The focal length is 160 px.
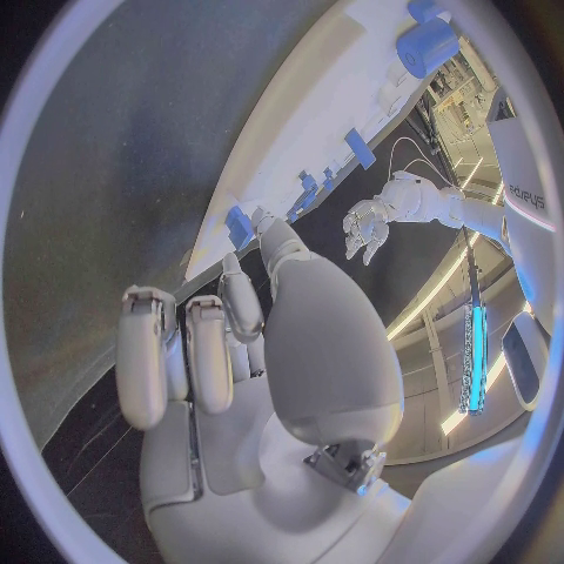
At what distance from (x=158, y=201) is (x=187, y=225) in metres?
0.037

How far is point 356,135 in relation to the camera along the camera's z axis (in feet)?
0.409

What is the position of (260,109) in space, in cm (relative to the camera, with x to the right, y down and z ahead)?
(-0.8, -6.9, 6.1)

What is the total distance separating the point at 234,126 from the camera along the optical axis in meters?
0.063

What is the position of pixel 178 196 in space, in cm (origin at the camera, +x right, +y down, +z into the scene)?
(-5.3, -3.7, 7.1)

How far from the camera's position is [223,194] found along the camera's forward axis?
3.87 inches

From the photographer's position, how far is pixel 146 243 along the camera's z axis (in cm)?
7.4

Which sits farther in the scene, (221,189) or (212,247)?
(212,247)

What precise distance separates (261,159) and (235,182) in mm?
21

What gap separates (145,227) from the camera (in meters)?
0.065

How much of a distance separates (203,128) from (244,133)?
0.026 m

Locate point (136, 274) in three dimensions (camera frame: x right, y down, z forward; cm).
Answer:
(-9.5, -0.4, 8.3)

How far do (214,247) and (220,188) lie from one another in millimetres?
75

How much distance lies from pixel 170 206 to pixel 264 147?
5.9 cm

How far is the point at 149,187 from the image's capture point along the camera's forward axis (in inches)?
2.03

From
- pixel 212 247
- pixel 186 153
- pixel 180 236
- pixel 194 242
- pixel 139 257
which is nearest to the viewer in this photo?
pixel 186 153

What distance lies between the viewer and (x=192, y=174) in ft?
0.223

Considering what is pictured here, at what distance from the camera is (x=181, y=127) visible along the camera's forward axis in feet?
0.142

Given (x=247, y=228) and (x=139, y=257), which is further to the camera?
(x=247, y=228)

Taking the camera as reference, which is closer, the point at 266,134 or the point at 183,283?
the point at 266,134

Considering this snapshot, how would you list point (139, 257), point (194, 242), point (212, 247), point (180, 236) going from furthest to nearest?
point (212, 247) > point (194, 242) > point (180, 236) > point (139, 257)

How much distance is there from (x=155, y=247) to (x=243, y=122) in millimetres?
80

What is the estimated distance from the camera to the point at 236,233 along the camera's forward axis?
0.123 m
